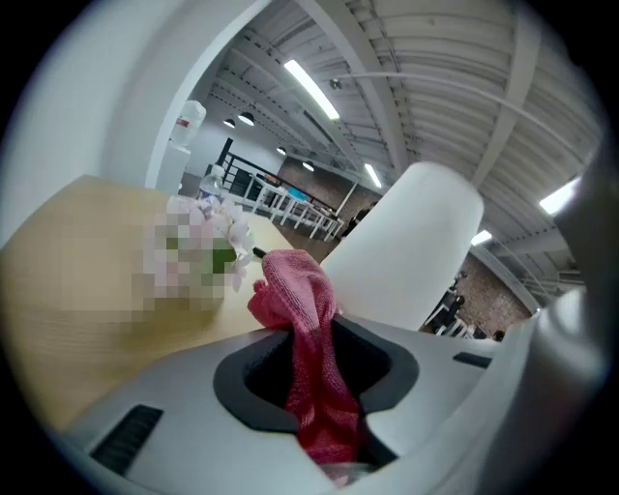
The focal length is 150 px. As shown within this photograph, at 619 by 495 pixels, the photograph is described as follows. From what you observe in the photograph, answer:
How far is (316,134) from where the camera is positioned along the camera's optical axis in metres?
4.197

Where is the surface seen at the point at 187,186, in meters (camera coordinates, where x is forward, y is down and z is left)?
(2.753, -1.425, 2.994)

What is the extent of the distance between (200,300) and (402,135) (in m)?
3.601

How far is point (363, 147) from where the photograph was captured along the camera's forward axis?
11.747 feet

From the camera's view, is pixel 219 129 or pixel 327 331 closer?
pixel 327 331

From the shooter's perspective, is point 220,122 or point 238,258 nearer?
point 238,258

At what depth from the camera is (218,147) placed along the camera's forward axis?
4050 mm

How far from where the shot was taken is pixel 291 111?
11.151 ft

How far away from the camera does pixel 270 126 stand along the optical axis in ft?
14.775

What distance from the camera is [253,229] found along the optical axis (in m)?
0.697

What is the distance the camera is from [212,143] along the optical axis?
385.0 centimetres

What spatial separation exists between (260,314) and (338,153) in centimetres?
587.5

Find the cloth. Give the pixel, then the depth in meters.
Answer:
(296, 289), 0.102 meters

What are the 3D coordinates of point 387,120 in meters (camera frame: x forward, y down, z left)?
(1.768, -2.029, -1.244)

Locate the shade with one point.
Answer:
(407, 252)

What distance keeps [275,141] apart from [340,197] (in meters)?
3.526

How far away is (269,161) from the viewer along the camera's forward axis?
17.375ft

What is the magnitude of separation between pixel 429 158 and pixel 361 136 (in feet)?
5.852

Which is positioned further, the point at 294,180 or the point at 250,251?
the point at 294,180
